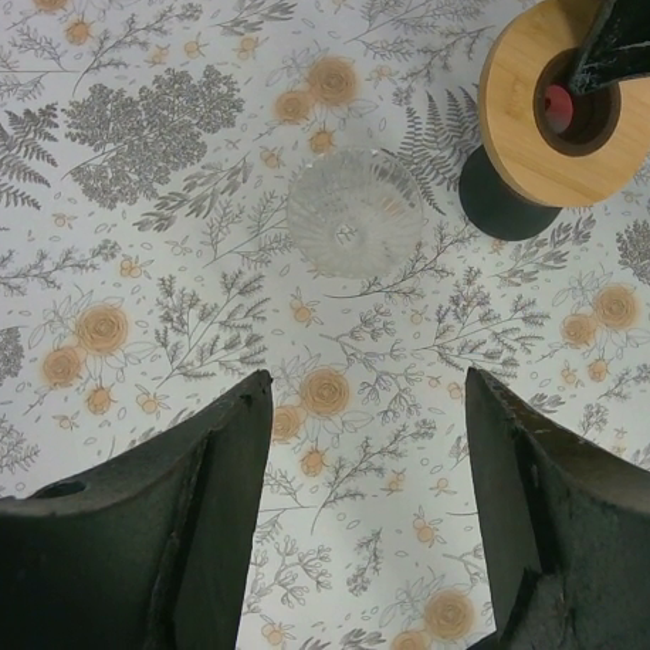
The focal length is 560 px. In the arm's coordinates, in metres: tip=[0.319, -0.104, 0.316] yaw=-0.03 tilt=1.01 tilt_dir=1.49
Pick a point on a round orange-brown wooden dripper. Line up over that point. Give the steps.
Round orange-brown wooden dripper: at (547, 175)
Spot straight below the gripper: (342, 390)
Gap right in the image ~ 0.116 m
Gap up in the image ~ 0.125 m
Image right, in the arm's axes = (cos(yaw), sin(yaw)) = (cos(-0.03), sin(-0.03)) = (1.000, -0.030)
Image up, in the arm's axes = (-sin(yaw), cos(yaw)) = (0.030, 1.000)
Move = gap right * image right + gap up * image up = 0.116 * (1.000, -0.030) + 0.125 * (0.030, 1.000) = (0.120, 0.122) m
New position = tip + move = (0.319, -0.104) + (0.120, 0.122) = (0.439, 0.018) m
Length of the move = sqrt(0.120**2 + 0.122**2) = 0.171 m
Lined up already (within 0.02 m)? 0.171 >= 0.02, so no
